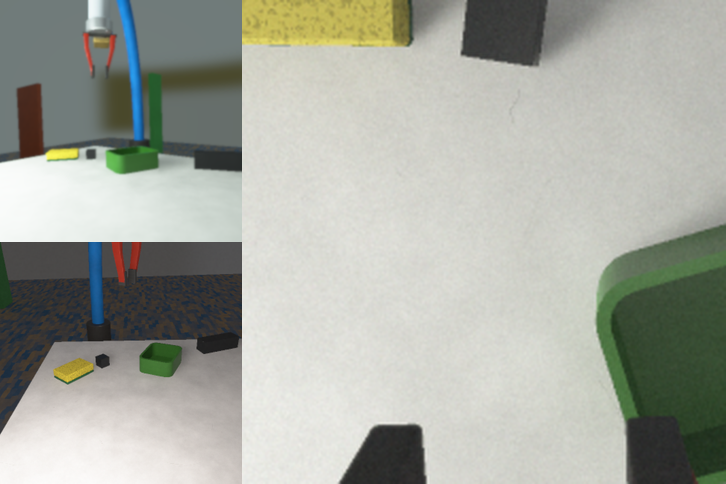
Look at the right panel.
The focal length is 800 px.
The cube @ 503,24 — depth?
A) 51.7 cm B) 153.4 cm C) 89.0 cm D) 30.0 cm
D

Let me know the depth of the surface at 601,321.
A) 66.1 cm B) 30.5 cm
B

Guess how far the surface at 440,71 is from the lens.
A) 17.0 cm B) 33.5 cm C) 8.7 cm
B

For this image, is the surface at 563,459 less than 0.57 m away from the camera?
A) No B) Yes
B

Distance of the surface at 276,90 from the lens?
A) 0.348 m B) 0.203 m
A

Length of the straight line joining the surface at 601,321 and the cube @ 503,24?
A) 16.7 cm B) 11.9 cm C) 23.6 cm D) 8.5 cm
B

